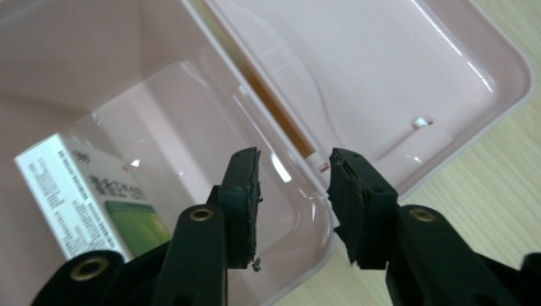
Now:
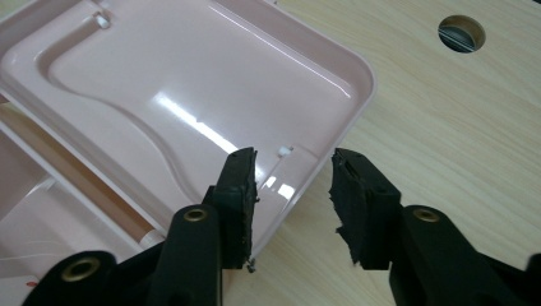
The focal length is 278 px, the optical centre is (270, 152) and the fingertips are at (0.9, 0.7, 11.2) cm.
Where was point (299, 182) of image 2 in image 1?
[431, 155]
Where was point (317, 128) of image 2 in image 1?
[454, 111]
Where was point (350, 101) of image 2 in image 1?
[491, 96]
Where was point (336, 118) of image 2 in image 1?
[473, 108]
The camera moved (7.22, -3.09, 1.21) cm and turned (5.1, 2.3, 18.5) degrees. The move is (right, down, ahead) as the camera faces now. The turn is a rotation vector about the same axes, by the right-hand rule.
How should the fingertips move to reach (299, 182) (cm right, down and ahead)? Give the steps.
Match in image 1: (431, 155)
Lens distortion: small
With the camera's turn undone = (431, 155) rotated by (-5.1, -2.3, -18.5) degrees = (413, 131)
Disparity in x = 413 - 299 = 114 px
Pixels from centre = 413 - 270 = 143 px
Depth = (focal length * move right - pixels from centre * move ahead) / disparity = (278 * 7.22 - 143 * 1.21) / 114 = (2007.16 - 173.03) / 114 = 1834.13 / 114 = 16.1 cm
Right of the camera = (x - centre x) * depth / focal length = (299 - 270) * 16.1 / 278 = 1.7 cm
Down from the camera = (y - centre y) * depth / focal length = (182 - 152) * 16.1 / 278 = 1.7 cm
From the fingertips = (right, down, depth) - fingertips = (1.7, 1.7, 16.1) - (0.9, 0.7, 11.2) = (0.8, 1.0, 4.9) cm
Would closing now pinch that exact spot? no
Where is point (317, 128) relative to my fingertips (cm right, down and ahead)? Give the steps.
Match in image 1: (454, 111)
Lens distortion: small
With the camera's turn undone = (454, 111) rotated by (-5.1, -2.3, -18.5) degrees = (418, 84)
Disparity in x = 418 - 317 = 101 px
Pixels from centre = 418 - 270 = 148 px
Depth = (focal length * move right - pixels from centre * move ahead) / disparity = (278 * 7.22 - 148 * 1.21) / 101 = (2007.16 - 179.08) / 101 = 1828.08 / 101 = 18.1 cm
Right of the camera = (x - centre x) * depth / focal length = (317 - 270) * 18.1 / 278 = 3.1 cm
Down from the camera = (y - centre y) * depth / focal length = (128 - 152) * 18.1 / 278 = -1.6 cm
From the fingertips = (right, down, depth) - fingertips = (3.1, -1.6, 18.1) - (0.9, 0.7, 11.2) = (2.2, -2.3, 6.9) cm
Would closing now pinch that exact spot? no
